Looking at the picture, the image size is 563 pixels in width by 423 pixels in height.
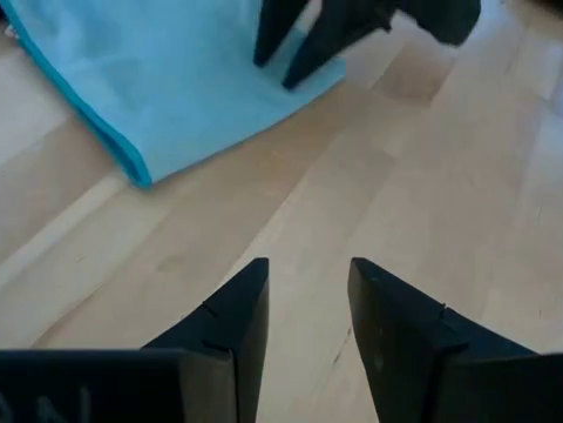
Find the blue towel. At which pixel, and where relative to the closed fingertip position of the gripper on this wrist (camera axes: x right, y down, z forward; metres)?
(155,81), offset (-0.094, -0.109, 0.149)

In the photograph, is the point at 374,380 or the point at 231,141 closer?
the point at 374,380

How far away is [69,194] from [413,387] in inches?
8.01

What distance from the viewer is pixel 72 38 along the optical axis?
26.1 centimetres

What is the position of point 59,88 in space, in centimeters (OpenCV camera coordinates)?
(-14.2, -7.9, 23.9)

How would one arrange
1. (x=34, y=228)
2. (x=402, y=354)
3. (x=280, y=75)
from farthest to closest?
(x=280, y=75) > (x=34, y=228) > (x=402, y=354)

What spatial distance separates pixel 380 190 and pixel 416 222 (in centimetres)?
3.2

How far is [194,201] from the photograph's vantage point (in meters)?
0.224

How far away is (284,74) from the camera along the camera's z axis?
29.1 centimetres

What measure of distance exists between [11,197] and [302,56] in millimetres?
200

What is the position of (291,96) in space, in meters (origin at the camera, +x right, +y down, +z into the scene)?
(0.007, -0.085, 0.282)

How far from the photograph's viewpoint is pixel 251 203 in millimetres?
232

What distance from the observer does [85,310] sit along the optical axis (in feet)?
0.594

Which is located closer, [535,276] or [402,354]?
[402,354]

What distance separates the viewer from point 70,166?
0.711 ft

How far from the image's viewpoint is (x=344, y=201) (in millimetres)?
249

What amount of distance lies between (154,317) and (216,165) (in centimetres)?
10.1

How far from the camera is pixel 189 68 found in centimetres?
27.3
